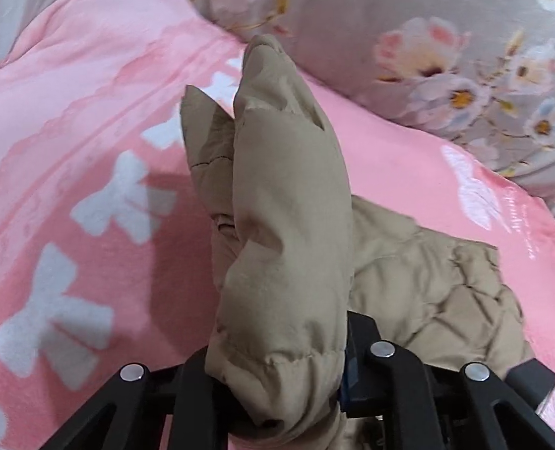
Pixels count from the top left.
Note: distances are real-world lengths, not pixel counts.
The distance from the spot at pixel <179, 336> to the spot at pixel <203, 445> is 8.4 in.
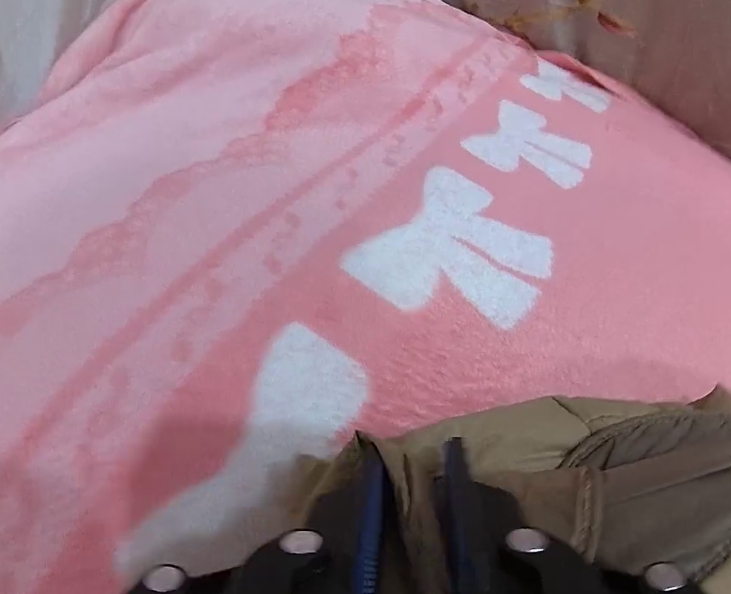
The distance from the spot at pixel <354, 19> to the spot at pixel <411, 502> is 14.0 in.
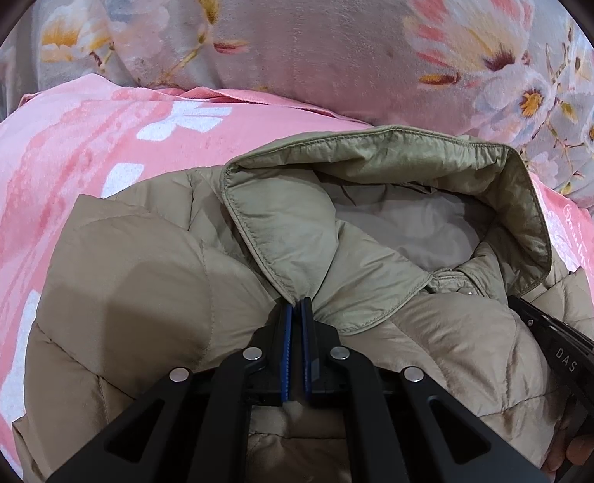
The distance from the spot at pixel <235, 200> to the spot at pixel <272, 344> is 2.8 in.
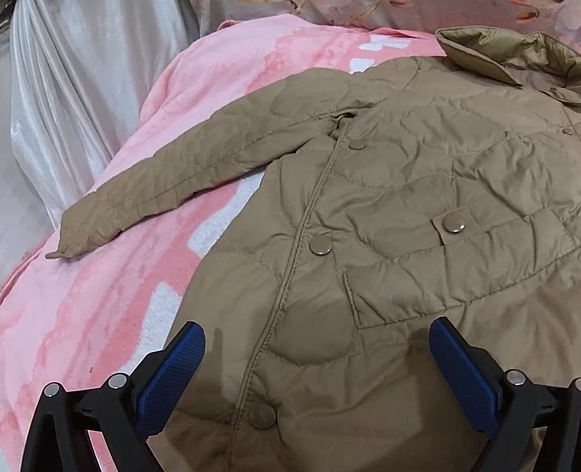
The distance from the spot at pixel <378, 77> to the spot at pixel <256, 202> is 9.6 in.
